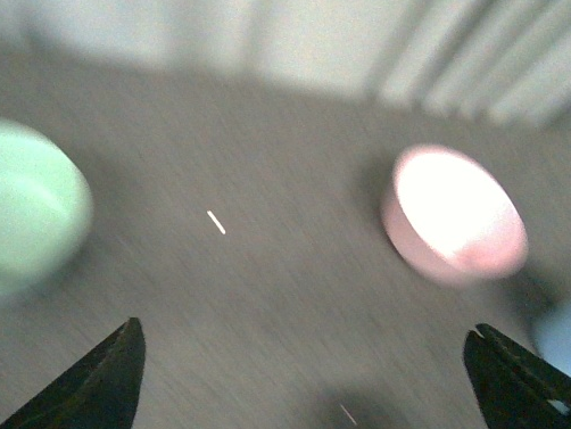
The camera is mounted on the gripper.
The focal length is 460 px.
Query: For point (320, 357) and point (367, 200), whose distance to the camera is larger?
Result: point (367, 200)
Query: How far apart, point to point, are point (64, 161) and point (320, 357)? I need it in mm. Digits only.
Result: 223
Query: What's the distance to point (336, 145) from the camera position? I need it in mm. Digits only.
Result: 466
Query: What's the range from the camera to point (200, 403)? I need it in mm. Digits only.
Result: 279
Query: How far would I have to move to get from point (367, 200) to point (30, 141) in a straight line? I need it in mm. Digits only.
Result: 286
